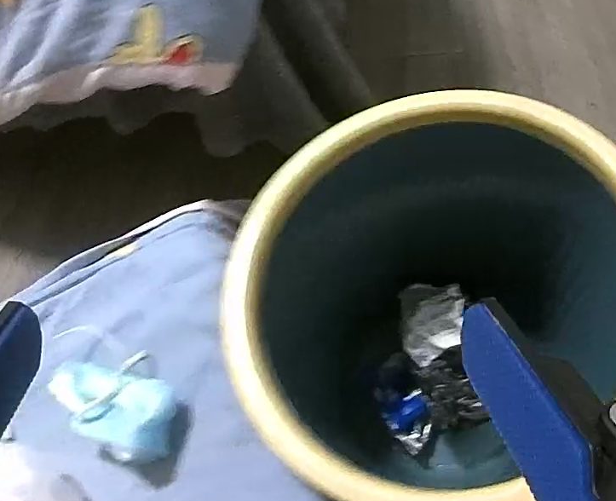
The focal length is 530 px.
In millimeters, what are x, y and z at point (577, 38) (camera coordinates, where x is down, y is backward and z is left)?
(-294, -662, -412)

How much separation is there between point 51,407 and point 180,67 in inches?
9.64

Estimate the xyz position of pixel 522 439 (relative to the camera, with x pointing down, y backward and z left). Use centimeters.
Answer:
(3.6, -8.8, -4.0)

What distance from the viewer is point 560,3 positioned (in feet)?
2.310

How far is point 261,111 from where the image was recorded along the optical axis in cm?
50.4

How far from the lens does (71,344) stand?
1.103ft

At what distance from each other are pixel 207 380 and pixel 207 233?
0.357 ft

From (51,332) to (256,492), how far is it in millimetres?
189

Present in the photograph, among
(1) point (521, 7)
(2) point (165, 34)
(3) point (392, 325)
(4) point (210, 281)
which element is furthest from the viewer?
(1) point (521, 7)

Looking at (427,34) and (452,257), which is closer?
(452,257)

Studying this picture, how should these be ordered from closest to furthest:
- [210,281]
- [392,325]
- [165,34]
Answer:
[165,34] < [210,281] < [392,325]

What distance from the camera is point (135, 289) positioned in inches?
13.50

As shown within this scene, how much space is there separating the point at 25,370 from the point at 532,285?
415 mm

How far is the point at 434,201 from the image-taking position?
15.15 inches

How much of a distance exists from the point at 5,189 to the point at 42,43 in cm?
50.2

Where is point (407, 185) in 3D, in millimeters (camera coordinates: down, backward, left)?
(-45, -371, -72)

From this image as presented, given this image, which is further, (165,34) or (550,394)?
(165,34)

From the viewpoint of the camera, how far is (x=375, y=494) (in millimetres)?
227

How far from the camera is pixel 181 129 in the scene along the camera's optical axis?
0.752m

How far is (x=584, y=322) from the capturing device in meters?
0.353

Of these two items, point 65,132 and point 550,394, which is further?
point 65,132

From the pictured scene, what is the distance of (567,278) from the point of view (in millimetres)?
374

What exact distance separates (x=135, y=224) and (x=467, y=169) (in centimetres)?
48.1
